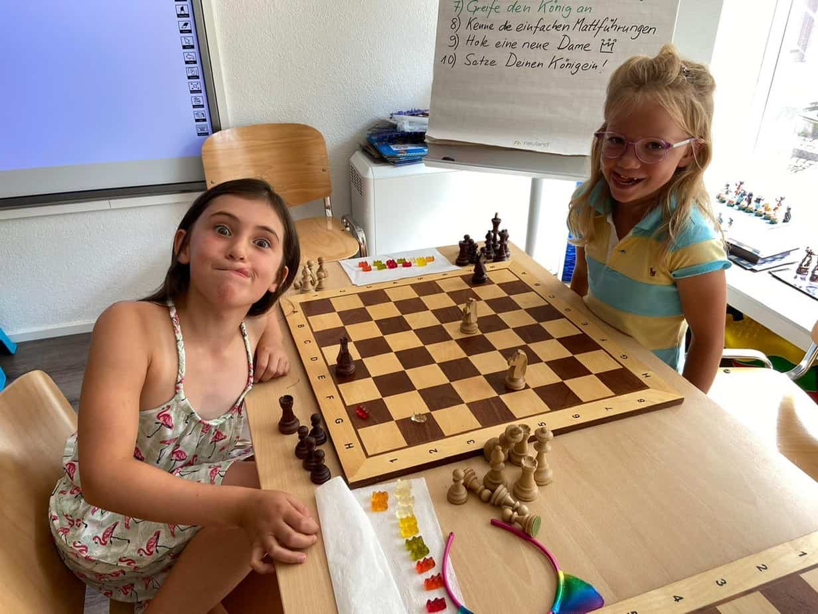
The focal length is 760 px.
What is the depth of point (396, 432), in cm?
99.4
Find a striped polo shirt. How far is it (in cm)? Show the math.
Location: (647, 276)
Endpoints: (603, 179), (673, 367)
Size in the image = sqrt((673 - 603)^2 + (367 - 179)^2) = 201 px
True size: about 34.3 cm
Depth = focal length * true size / size in the image = 760 * 34.3 / 201 = 129.7 cm
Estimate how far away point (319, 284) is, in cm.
137.9
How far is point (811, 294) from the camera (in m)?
1.73
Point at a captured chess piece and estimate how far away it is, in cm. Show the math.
Location: (540, 456)
Endpoints: (543, 426), (543, 486)
Size in the image = 486 - 426 = 60 px
True size: about 7.3 cm
Depth = focal length * true size / size in the image = 760 * 7.3 / 60 = 92.5 cm
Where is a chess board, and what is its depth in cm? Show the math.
Location: (459, 369)
Endpoints: (305, 369), (675, 392)
Size in the image = sqrt((675 - 305)^2 + (392 - 369)^2) = 371 px
True size: about 55.2 cm
Depth = focal length * true size / size in the image = 760 * 55.2 / 371 = 113.1 cm
